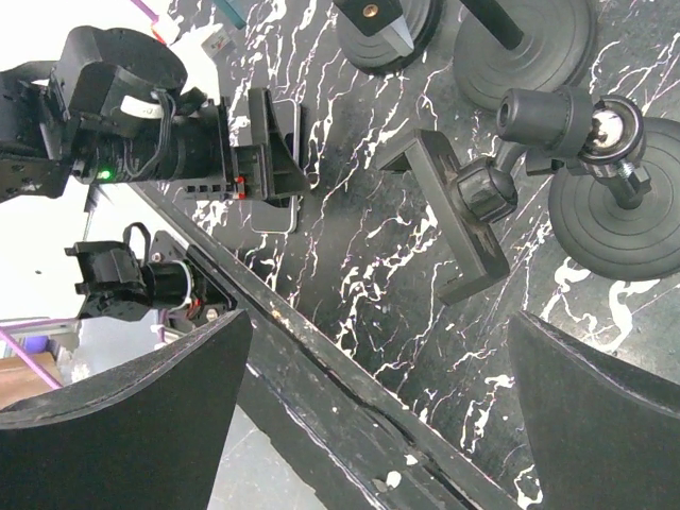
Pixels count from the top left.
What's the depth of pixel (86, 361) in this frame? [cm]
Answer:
roughly 85 centimeters
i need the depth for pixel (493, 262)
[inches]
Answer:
roughly 7 inches
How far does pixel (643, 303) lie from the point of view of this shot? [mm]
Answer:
roughly 299 millimeters
